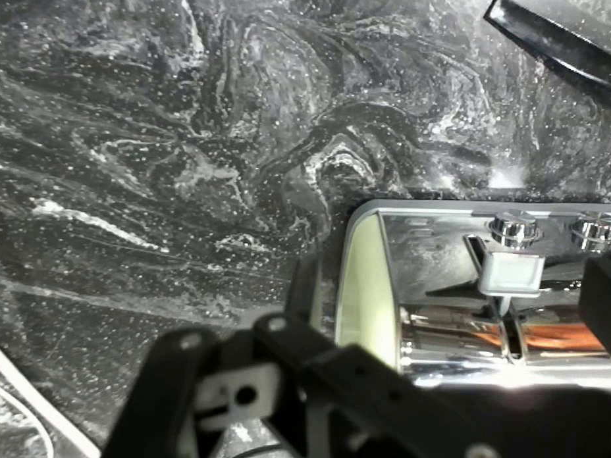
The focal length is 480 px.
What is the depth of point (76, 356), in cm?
41.3
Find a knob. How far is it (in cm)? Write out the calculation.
Location: (514, 228)
Endpoints: (493, 235), (536, 222)
Apparent size = √((536 − 493)² + (235 − 222)²) = 45 px
Physical size ≈ 3.0 cm
Depth = focal length × physical size / apparent size = 480 × 3.0 / 45 = 32.0 cm
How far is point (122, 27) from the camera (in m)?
0.317
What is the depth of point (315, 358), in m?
0.095
